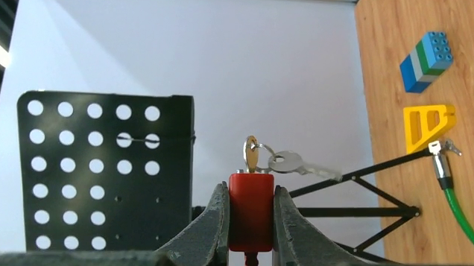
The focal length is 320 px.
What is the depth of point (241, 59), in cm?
88.1
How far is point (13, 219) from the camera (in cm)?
71.1
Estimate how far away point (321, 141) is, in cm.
83.9
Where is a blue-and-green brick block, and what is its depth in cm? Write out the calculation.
Position in the image: (427, 62)
Edges: (412, 49), (438, 75)
Size in the image = √((438 − 412)² + (75 − 49)²) = 37 px
Physical size ≈ 6.8 cm
Depth = focal length × physical size ÷ size in the image = 320 × 6.8 ÷ 37 = 58.8 cm
